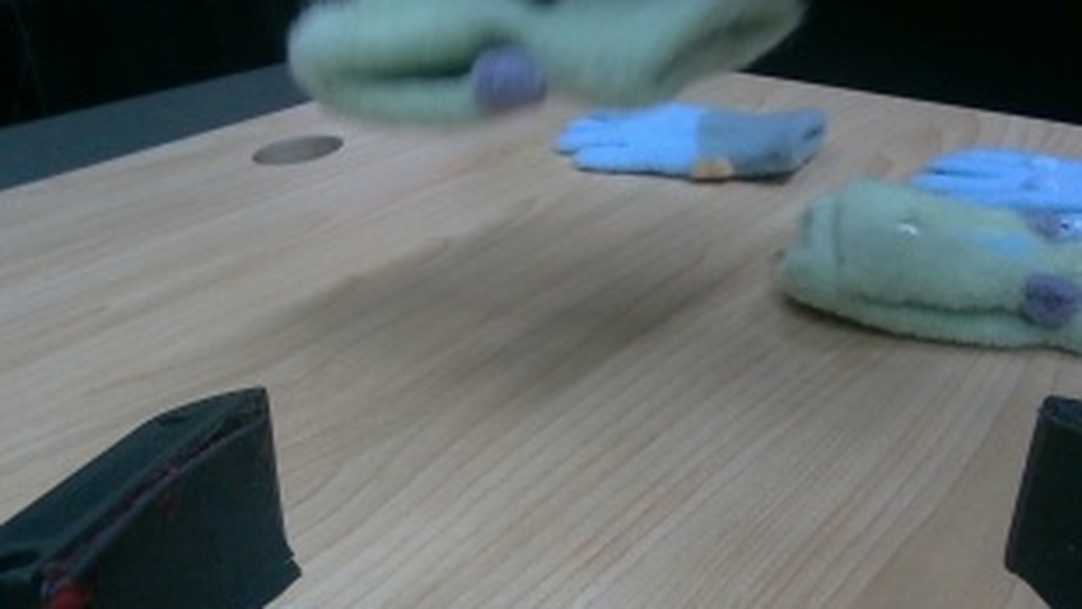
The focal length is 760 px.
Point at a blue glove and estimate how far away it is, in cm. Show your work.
Location: (674, 141)
Edges: (558, 143), (817, 143)
Span in the image = 817 − 558 = 259 px
True span ≈ 12.6 cm
Distance = focal length × true span / span in the image = 760 × 12.6 / 259 = 37.0 cm
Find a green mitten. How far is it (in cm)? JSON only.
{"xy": [926, 264], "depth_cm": 22.3}
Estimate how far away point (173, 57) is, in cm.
154.6
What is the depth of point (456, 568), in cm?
17.0
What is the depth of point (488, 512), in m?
0.184
